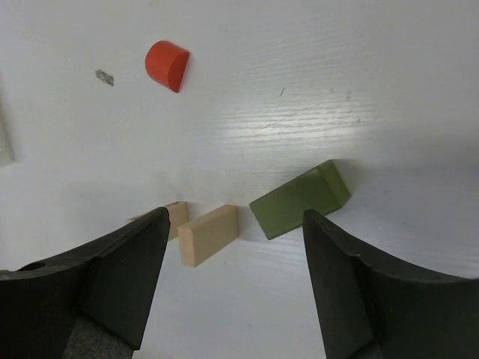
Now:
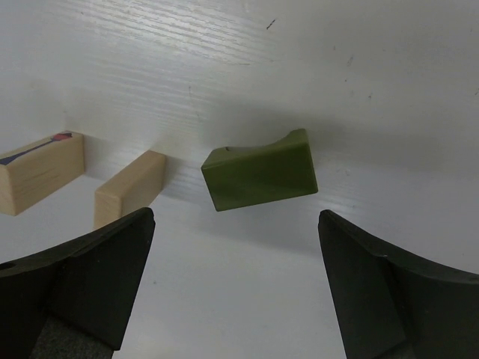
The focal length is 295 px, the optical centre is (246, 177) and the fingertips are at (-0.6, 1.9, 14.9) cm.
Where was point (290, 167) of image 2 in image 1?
[312, 189]
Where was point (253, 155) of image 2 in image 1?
[282, 186]
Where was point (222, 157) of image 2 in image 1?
[266, 194]
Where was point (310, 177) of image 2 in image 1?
[333, 195]
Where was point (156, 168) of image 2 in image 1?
[228, 215]
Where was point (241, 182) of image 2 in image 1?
[279, 209]
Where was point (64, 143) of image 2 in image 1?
[173, 207]
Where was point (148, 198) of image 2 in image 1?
[223, 239]
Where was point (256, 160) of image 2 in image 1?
[285, 189]
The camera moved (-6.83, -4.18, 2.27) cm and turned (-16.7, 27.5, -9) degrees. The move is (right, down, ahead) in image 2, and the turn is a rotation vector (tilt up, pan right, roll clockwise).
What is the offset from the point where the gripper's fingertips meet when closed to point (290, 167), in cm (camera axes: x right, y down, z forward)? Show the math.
In image 1: (312, 189)
Lens distortion: small
With the camera's turn undone = (312, 189) rotated by (16.7, -27.5, 9) degrees = (171, 99)
Disparity in x = 171 - 290 = -119 px
Pixels from centre = 171 - 246 = -75 px
Depth = (focal length · move right - pixels from centre · move ahead) / disparity = (295 · (-6.83) - (-75) · 2.27) / (-119) = (-2014.85 - (-170.25)) / (-119) = -1844.6 / (-119) = 15.5 cm
Right of the camera = (x - centre x) · depth / focal length = (290 - 246) · 15.5 / 295 = 2.3 cm
Down from the camera = (y - centre y) · depth / focal length = (167 - 177) · 15.5 / 295 = -0.5 cm
From the fingertips = (right, down, depth) - fingertips = (2.3, -0.5, 15.5) - (-0.6, 1.9, 14.9) = (2.9, -2.4, 0.6) cm
Between the fingers? no
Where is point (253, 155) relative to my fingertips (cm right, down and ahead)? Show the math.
In image 1: (282, 186)
Lens distortion: small
With the camera's turn undone = (282, 186) rotated by (16.7, -27.5, 9) degrees = (139, 89)
Disparity in x = 139 - 253 = -114 px
Pixels from centre = 139 - 246 = -107 px
Depth = (focal length · move right - pixels from centre · move ahead) / disparity = (295 · (-6.83) - (-107) · 2.27) / (-114) = (-2014.85 - (-242.89)) / (-114) = -1771.96 / (-114) = 15.5 cm
Right of the camera = (x - centre x) · depth / focal length = (253 - 246) · 15.5 / 295 = 0.4 cm
Down from the camera = (y - centre y) · depth / focal length = (155 - 177) · 15.5 / 295 = -1.2 cm
From the fingertips = (right, down, depth) - fingertips = (0.4, -1.2, 15.5) - (-0.6, 1.9, 14.9) = (1.0, -3.1, 0.6) cm
Between the fingers? no
